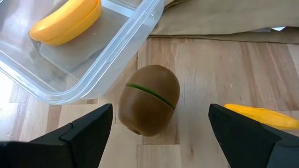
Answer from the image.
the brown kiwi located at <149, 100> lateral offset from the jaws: 1.1 centimeters left
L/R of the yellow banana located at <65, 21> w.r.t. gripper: left
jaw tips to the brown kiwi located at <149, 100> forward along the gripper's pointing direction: 1.6 centimeters
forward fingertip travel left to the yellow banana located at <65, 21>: 9.4 centimeters
